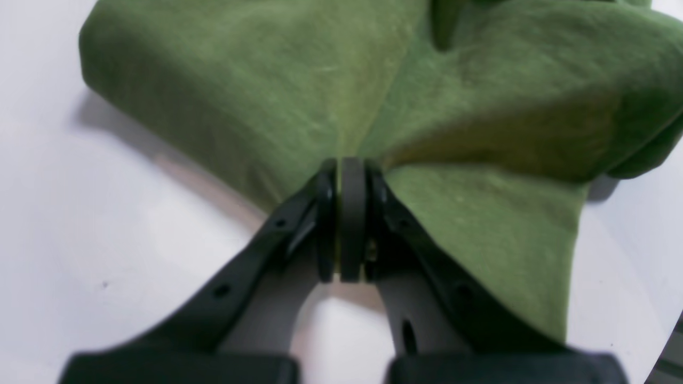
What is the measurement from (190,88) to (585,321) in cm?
22.5

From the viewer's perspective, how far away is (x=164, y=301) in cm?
13.5

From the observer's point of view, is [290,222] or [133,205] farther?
[133,205]

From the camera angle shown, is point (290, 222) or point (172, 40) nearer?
point (290, 222)

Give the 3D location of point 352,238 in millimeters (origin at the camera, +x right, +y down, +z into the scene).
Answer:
(2, 14, 91)

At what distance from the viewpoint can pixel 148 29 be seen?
119 millimetres

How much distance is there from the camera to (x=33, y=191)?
13.1 cm

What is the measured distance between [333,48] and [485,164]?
0.311 ft

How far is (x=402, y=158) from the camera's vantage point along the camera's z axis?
14.0 centimetres

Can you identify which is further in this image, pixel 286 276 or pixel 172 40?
pixel 172 40

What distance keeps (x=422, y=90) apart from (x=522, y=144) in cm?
5.8

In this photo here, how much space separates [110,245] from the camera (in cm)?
13.4

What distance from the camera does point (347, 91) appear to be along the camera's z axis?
138 millimetres

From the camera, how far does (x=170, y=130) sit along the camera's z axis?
13.4 centimetres

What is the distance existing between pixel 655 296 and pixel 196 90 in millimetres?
258

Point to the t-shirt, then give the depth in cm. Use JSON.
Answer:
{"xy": [266, 80], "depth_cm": 12.8}

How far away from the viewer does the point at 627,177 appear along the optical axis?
6.01 inches

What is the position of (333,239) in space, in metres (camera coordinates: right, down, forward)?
(-0.005, 0.015, 0.097)
